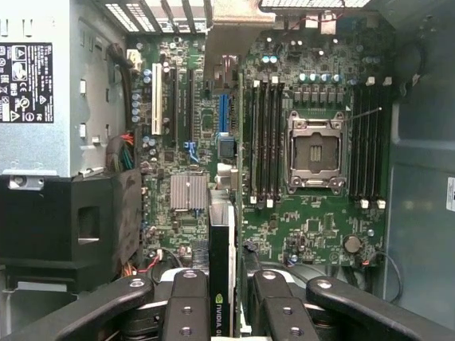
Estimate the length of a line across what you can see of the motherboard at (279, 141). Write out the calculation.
Actual size ~ 31.1 cm
Edges: (135, 141), (388, 141)
Apparent size = 388 - 135 = 253 px
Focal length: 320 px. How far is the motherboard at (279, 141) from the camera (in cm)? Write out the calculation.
Depth = focal length * actual size / apparent size = 320 * 31.1 / 253 = 39.3 cm
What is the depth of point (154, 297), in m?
0.098
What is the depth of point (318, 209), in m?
0.394
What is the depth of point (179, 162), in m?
0.397
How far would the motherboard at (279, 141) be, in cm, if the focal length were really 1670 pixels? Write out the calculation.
Depth = focal length * actual size / apparent size = 1670 * 31.1 / 253 = 205.3 cm
